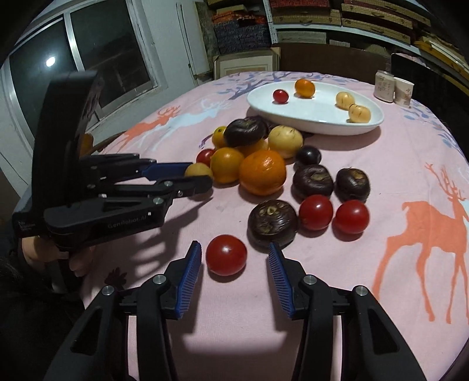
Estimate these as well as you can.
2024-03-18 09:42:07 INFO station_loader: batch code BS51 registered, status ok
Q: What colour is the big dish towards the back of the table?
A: The big dish is white.
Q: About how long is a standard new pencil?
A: About 19 cm
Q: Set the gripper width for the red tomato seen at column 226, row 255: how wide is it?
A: 30 mm
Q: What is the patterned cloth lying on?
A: The patterned cloth is lying on the table.
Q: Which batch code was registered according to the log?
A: The batch code registered is BS51.
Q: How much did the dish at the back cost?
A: I can't tell what the dish cost from a photo.
